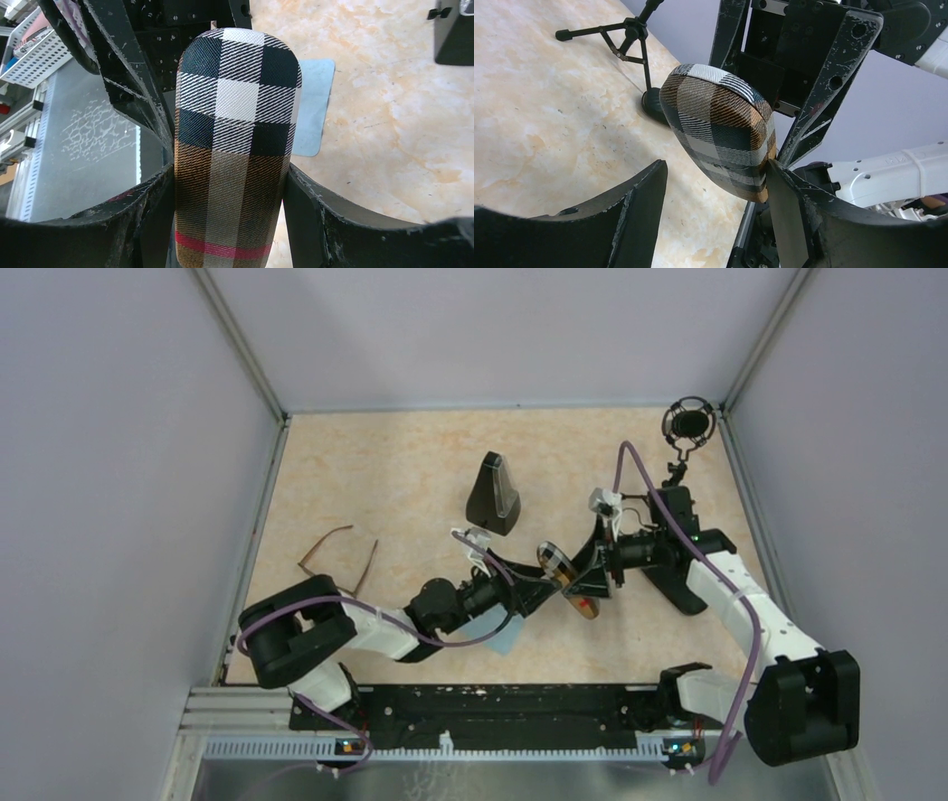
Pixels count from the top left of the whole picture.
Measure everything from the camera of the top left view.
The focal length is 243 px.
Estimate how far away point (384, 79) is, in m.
0.285
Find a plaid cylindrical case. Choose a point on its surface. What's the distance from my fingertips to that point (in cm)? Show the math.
Where the fingertips would meet: at (230, 168), depth ≈ 14.9 cm
Plaid cylindrical case: at (235, 139), depth ≈ 11.1 cm
Forward = object depth - fingertip depth = 11.1 - 14.9 = -3.8 cm
Right of the fingertips ≈ 0.3 cm
Down from the fingertips ≈ -1.9 cm
Straight-line distance = sqrt(forward^2 + right^2 + down^2) = sqrt((-3.8)^2 + 0.3^2 + (-1.9)^2) = 4.3 cm
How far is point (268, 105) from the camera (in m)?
0.108
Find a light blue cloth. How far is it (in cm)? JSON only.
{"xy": [316, 105], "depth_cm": 31.5}
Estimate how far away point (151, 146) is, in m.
0.429
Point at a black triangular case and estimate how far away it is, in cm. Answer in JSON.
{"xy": [455, 34], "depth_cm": 22.6}
